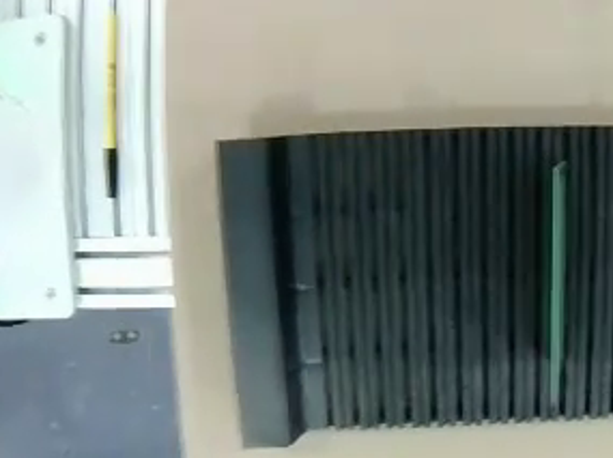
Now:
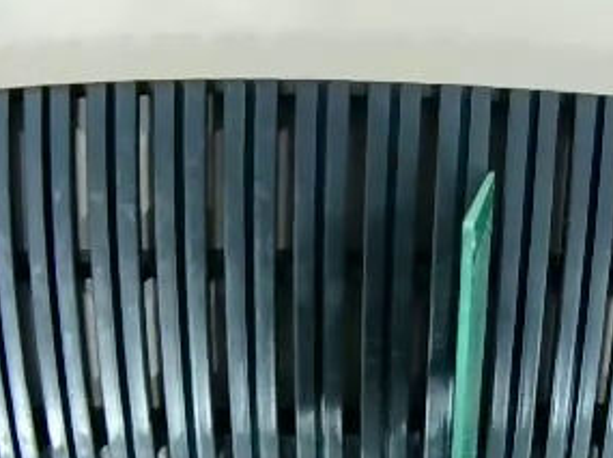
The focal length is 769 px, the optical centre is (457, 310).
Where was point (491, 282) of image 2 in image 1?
[568, 208]
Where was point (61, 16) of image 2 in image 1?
[374, 101]
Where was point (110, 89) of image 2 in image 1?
[409, 134]
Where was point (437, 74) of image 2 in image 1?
[540, 122]
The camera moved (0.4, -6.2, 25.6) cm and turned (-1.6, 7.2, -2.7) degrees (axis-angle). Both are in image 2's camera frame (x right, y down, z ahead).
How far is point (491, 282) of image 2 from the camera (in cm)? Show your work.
In image 1: (568, 208)
Lens distortion: small
Corrected for the turn = (568, 208) rotated by (1.6, -7.2, 2.7) degrees = (476, 190)
Shift in y = 190 - 282 = -92 px
Pixels from centre = 190 - 310 = -120 px
Depth = (focal length * move down - pixels from centre * move ahead) / shift = (769 * (-6.2) - (-120) * 25.6) / (-92) = (-4767.8 - (-3072)) / (-92) = -1695.8 / (-92) = 18.4 cm
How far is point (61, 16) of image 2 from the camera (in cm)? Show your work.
In image 1: (374, 101)
Lens distortion: too large to triangulate
Depth by eye: about 16.6 cm
